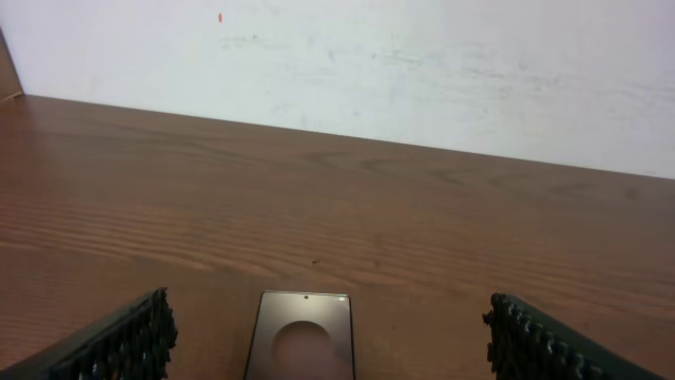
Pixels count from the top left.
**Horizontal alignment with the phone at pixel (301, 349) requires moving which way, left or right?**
The phone at pixel (301, 349)? left.

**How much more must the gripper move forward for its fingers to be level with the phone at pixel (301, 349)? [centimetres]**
Close to 10.9cm.

